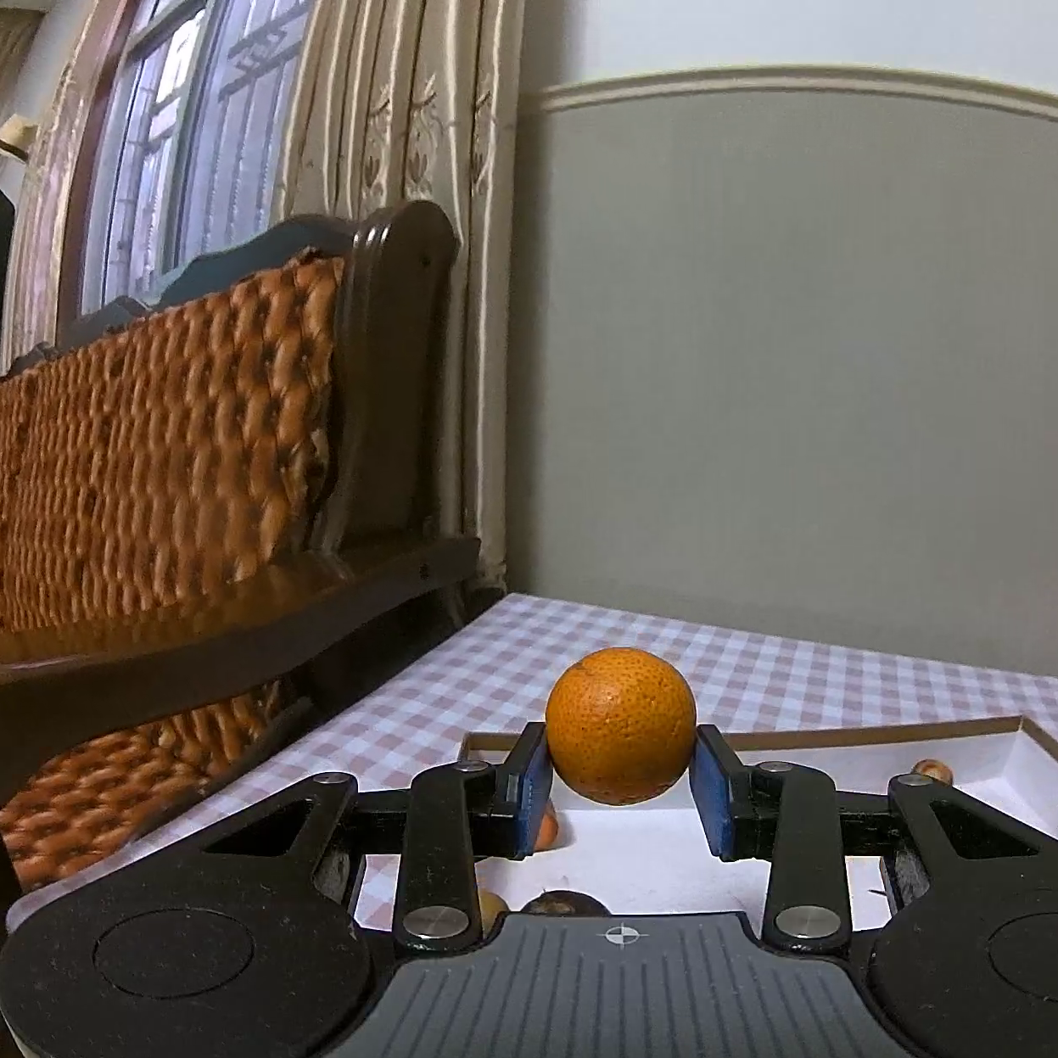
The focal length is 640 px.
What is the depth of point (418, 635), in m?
0.57
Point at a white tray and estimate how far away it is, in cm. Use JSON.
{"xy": [644, 859], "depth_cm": 28.1}
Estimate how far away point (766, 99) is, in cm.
47.3
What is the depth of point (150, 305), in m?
0.68
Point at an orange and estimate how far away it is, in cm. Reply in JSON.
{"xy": [620, 713], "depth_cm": 13.3}
